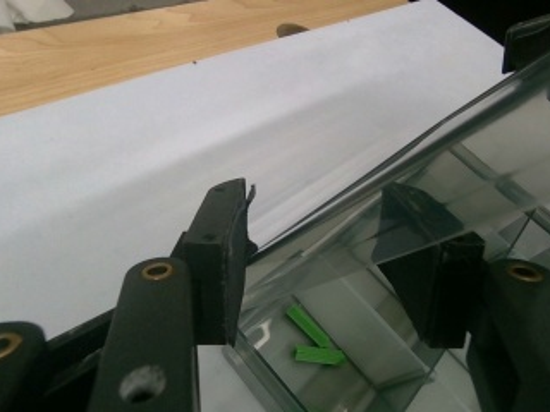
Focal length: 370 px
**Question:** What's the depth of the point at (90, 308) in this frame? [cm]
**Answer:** about 16.4 centimeters

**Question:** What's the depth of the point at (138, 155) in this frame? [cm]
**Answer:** about 21.8 centimeters

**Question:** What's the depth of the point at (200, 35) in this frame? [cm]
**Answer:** about 34.2 centimeters

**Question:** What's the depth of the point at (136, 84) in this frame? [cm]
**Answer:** about 25.1 centimeters

